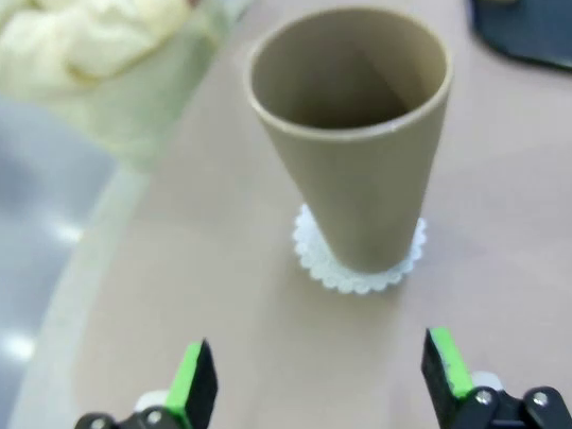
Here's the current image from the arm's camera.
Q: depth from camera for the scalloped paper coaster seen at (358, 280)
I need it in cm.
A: Somewhere near 26.4 centimeters.
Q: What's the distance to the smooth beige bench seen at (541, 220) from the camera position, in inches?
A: 9.8 inches or so.
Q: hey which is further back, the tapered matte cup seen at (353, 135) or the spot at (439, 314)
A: That's the spot at (439, 314).
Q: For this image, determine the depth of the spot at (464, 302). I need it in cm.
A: Roughly 23.8 centimeters from the viewpoint.
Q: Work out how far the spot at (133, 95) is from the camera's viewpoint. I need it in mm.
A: Looks like 568 millimeters.
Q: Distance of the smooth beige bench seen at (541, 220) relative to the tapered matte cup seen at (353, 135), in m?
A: I'd say 0.214 meters.
